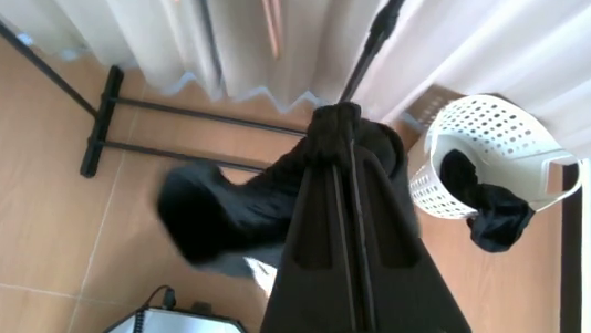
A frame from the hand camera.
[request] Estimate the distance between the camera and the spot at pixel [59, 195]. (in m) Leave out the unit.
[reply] 1.23
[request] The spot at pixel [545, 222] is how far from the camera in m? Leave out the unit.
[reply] 1.36
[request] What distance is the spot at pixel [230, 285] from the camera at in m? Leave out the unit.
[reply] 1.21
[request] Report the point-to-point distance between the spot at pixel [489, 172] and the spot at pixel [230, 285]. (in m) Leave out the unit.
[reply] 1.01
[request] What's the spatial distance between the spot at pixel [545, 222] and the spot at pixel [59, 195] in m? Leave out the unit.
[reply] 1.77
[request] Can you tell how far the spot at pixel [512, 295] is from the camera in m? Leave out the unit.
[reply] 1.28
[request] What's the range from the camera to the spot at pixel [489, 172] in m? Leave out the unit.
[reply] 1.30
